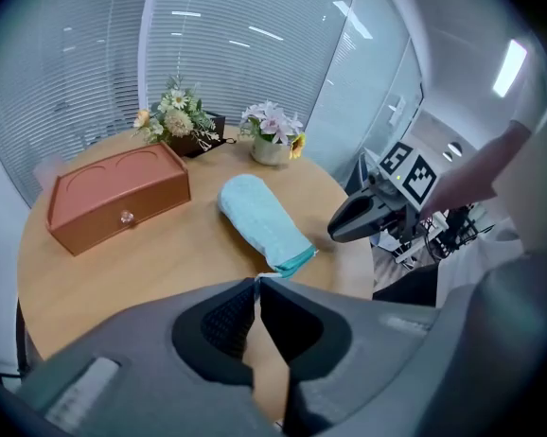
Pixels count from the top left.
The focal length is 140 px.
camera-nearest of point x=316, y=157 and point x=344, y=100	point x=344, y=100
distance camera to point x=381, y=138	189.4 cm
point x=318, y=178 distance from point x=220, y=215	40.6 cm
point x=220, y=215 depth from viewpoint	26.5 cm
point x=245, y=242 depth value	24.4 cm
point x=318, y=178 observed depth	52.4 cm
